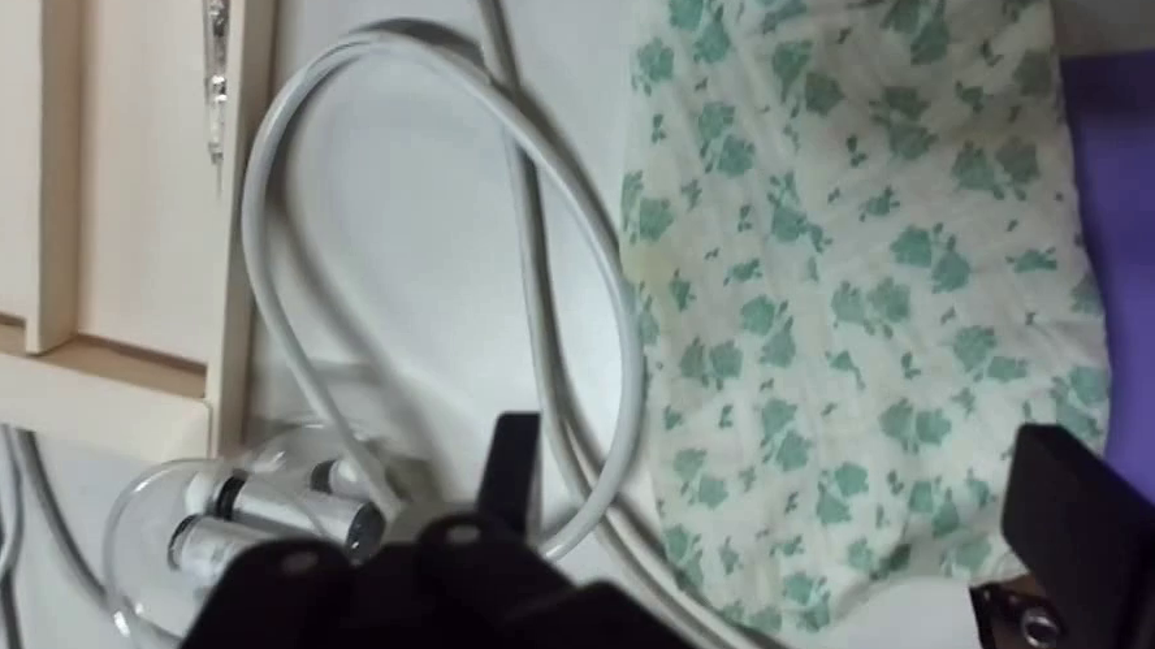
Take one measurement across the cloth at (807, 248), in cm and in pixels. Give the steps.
Actual size ≈ 15.3 cm
Edges: (625, 271), (1080, 216)
Size in pixels = √((1080 - 625)² + (271 - 216)²) = 458 px
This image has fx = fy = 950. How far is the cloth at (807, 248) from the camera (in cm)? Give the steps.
Depth = focal length · actual size / size in pixels = 950 · 15.3 / 458 = 31.7 cm
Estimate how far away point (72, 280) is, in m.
0.43
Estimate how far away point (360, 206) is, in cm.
38.4
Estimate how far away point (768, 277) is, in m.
0.34
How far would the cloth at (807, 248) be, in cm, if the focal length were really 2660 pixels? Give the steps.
Depth = focal length · actual size / size in pixels = 2660 · 15.3 / 458 = 88.9 cm
